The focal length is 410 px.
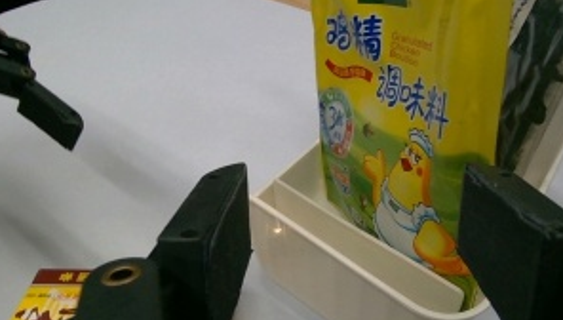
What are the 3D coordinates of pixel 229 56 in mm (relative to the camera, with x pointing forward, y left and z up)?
(492, 60, 121)

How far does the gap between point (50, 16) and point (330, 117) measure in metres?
0.504

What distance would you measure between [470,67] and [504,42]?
0.046 ft

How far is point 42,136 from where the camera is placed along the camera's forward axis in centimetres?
40.0

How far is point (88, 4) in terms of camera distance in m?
0.611

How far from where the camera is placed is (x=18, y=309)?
0.248 metres

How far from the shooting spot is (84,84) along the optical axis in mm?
459

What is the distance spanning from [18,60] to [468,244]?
27.8 centimetres

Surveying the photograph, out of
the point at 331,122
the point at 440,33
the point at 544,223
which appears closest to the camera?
the point at 544,223

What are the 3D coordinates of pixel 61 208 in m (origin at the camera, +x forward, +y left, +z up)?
(0.333, 0.168, -0.037)

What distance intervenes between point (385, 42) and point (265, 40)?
34.0 cm

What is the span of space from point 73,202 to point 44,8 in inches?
15.83

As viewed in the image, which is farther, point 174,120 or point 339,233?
point 174,120

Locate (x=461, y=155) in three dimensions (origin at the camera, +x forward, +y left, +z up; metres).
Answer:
(0.157, -0.071, 0.002)

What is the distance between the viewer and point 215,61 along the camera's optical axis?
0.483 meters

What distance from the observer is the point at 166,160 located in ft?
1.200

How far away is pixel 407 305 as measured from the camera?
15.8cm

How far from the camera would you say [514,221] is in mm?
76

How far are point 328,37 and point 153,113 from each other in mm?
239

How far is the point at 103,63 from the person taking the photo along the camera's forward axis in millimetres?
491

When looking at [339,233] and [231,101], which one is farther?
[231,101]

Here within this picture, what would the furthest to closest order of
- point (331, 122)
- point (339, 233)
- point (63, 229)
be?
point (63, 229) → point (331, 122) → point (339, 233)

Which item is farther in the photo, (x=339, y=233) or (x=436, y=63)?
(x=339, y=233)
